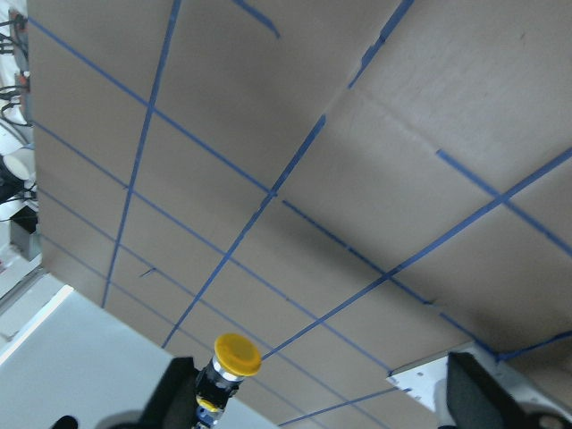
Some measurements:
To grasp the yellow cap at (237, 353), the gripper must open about 1.7 inches.
